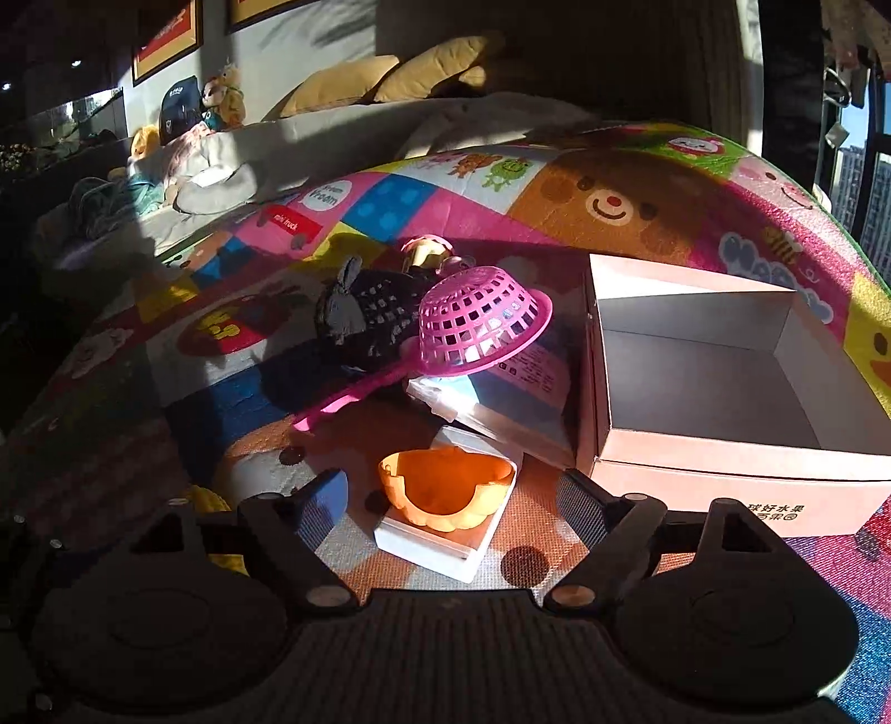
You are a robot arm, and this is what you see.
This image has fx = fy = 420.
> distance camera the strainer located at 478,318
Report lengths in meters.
0.197 meters
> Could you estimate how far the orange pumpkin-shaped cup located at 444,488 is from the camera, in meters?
0.172 meters
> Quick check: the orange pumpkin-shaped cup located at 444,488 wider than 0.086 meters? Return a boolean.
false
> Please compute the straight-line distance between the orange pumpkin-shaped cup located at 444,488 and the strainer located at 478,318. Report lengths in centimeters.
8.1 centimeters
